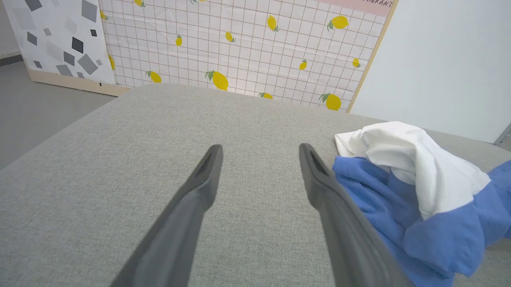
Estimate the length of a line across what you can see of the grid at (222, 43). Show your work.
Real size ≈ 124.3 cm
Edge pixels: (104, 30), (368, 60)
Size in pixels = √((368 − 104)² + (60 − 30)²) = 266 px
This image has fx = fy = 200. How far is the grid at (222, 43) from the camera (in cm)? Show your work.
Distance = focal length × real size ÷ size in pixels = 200 × 124.3 ÷ 266 = 93.5 cm
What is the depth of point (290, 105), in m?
0.48
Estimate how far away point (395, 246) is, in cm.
19.7
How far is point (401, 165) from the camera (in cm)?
21.3
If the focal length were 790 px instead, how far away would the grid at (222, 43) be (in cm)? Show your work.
Distance = focal length × real size ÷ size in pixels = 790 × 124.3 ÷ 266 = 369.2 cm
